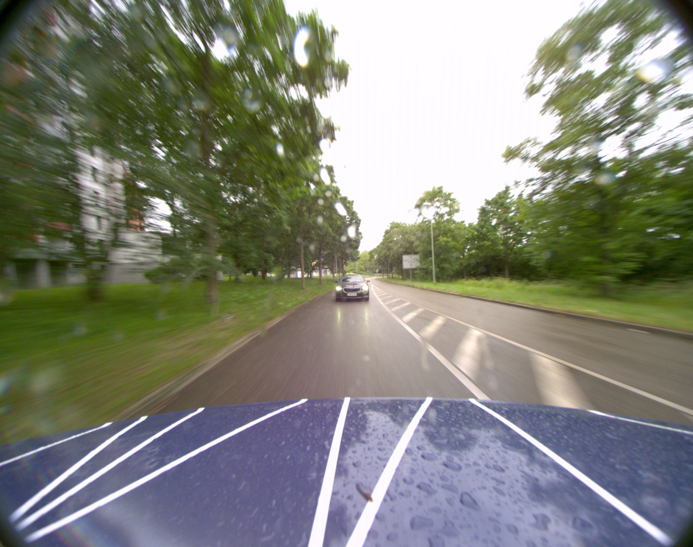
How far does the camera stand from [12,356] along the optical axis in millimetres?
3372

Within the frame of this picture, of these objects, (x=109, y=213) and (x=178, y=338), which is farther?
(x=109, y=213)

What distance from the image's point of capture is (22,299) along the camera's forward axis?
6.33 meters

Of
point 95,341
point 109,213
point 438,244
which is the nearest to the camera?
point 95,341

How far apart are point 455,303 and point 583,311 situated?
15.1 ft

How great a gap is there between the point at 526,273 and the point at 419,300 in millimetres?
25152

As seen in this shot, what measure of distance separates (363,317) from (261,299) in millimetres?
5623

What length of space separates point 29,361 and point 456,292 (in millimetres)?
17384

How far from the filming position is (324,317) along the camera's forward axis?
9223 mm

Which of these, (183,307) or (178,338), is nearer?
(178,338)

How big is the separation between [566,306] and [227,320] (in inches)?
446

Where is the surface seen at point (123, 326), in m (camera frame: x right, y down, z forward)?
(-4.67, 1.05, 5.07)

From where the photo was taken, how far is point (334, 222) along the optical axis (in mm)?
19958

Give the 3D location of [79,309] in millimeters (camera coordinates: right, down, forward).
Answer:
(-6945, 861, 6300)

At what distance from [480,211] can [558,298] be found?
24.0 m

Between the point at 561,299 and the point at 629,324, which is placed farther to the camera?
the point at 561,299

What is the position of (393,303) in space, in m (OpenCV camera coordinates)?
(2.27, 1.38, 12.20)

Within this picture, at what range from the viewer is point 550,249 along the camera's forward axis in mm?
10623

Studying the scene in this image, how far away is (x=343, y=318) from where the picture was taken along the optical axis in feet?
28.9

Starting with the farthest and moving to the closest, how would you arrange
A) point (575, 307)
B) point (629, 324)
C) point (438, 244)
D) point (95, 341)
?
point (438, 244) > point (575, 307) > point (629, 324) > point (95, 341)

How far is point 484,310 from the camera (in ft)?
31.6

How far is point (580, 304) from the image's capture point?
30.2 feet

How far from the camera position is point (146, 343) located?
4.58 m
